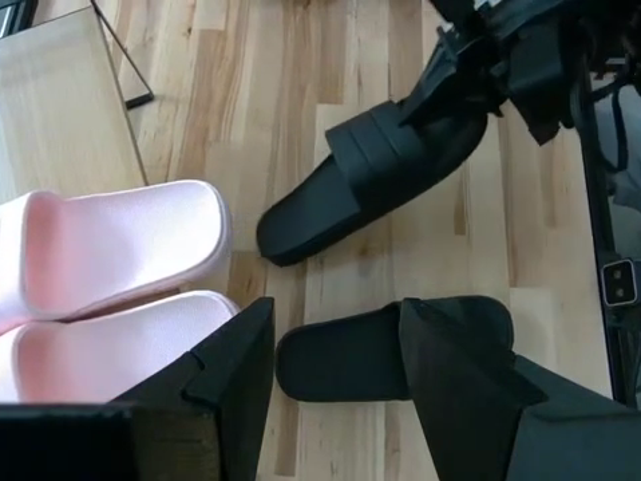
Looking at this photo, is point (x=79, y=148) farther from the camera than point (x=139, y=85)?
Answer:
No.
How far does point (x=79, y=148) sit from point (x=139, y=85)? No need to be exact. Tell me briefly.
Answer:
About 228 millimetres, straight-line.
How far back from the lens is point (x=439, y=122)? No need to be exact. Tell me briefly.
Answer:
364 millimetres from the camera.
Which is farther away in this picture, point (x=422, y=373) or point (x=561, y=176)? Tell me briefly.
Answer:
That's point (x=561, y=176).
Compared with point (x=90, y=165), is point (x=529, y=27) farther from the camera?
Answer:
No.
